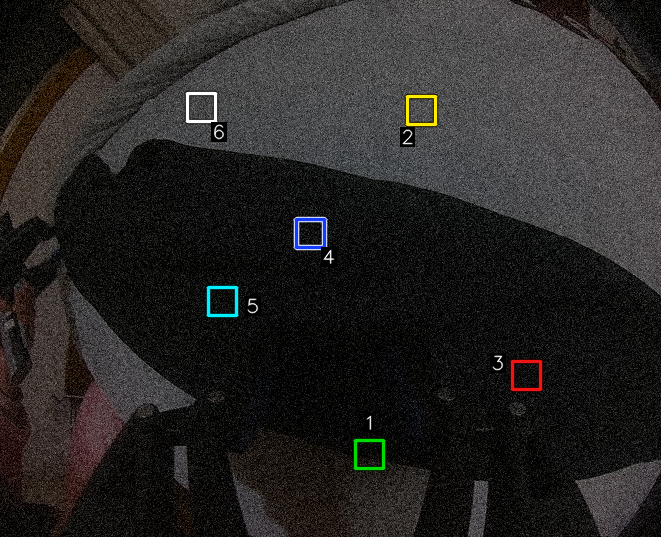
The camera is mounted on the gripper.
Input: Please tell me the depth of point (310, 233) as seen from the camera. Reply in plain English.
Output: Somewhere near 0.148 meters.
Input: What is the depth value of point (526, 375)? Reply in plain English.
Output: Roughly 0.102 meters.
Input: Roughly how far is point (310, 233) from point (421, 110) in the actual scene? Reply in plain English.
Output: roughly 0.153 meters
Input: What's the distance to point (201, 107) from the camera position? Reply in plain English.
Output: Approximately 0.278 meters.
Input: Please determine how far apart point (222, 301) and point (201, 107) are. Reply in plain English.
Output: 0.328 meters
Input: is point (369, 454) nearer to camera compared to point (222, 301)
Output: Yes.
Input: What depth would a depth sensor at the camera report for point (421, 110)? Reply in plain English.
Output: 0.175 meters from the camera.
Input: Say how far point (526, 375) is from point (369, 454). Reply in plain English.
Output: About 0.097 meters.
